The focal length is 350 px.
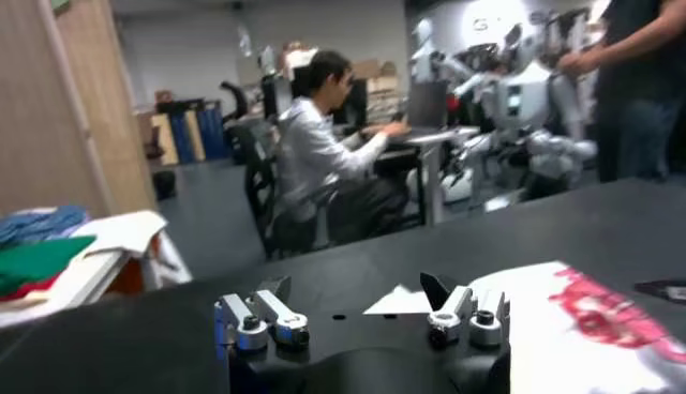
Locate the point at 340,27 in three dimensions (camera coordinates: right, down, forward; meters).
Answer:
(-0.051, -2.928, 6.036)

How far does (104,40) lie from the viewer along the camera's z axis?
210.5 centimetres

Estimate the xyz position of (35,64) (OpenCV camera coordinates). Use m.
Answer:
(-1.482, -0.640, 1.684)

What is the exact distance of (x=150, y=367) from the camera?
0.487 metres

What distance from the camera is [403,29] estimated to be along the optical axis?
611.2 cm

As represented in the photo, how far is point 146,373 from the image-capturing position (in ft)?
1.567

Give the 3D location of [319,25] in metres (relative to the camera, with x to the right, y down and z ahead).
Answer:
(-0.399, -2.950, 6.005)

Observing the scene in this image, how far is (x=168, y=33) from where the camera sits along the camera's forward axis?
574.3 cm

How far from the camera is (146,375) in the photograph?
47.2 centimetres

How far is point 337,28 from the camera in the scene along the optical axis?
6.034 meters

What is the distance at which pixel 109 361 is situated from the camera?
509 mm

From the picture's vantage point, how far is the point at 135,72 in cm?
574.9
